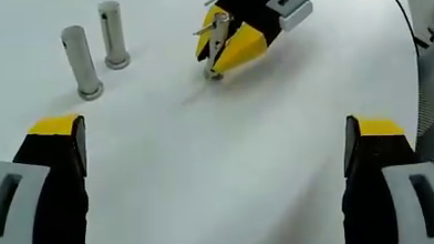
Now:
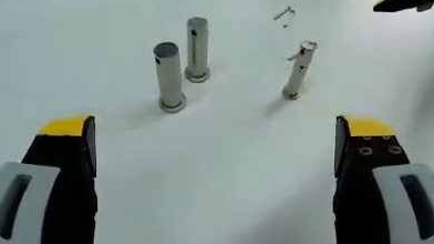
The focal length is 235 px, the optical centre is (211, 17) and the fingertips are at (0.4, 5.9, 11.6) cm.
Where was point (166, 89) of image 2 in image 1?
[81, 76]
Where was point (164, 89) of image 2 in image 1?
[78, 76]
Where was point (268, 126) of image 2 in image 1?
[191, 110]
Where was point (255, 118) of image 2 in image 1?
[173, 101]
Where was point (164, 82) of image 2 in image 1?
[77, 69]
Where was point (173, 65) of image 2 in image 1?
[81, 50]
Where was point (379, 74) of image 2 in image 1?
[319, 54]
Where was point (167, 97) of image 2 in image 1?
[83, 83]
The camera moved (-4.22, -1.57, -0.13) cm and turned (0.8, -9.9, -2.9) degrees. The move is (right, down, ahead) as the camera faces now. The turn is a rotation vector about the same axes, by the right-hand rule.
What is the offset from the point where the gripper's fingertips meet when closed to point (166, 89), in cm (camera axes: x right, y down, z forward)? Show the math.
In image 1: (81, 76)
Lens distortion: too large to triangulate
Estimated depth ≈ 18.6 cm
Right of the camera ≈ -3.7 cm
Down from the camera ≈ 6.0 cm
Offset = (right, down, depth) - fingertips = (-3.7, 6.0, 18.6) - (0.4, 5.9, 11.6) = (-4.1, 0.1, 7.0) cm
Between the fingers? no
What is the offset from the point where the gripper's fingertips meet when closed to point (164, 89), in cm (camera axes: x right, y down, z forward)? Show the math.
In image 1: (78, 76)
Lens distortion: too large to triangulate
Estimated depth ≈ 18.5 cm
Right of the camera ≈ -3.9 cm
Down from the camera ≈ 6.0 cm
Offset = (right, down, depth) - fingertips = (-3.9, 6.0, 18.5) - (0.4, 5.9, 11.6) = (-4.3, 0.1, 6.9) cm
Between the fingers? no
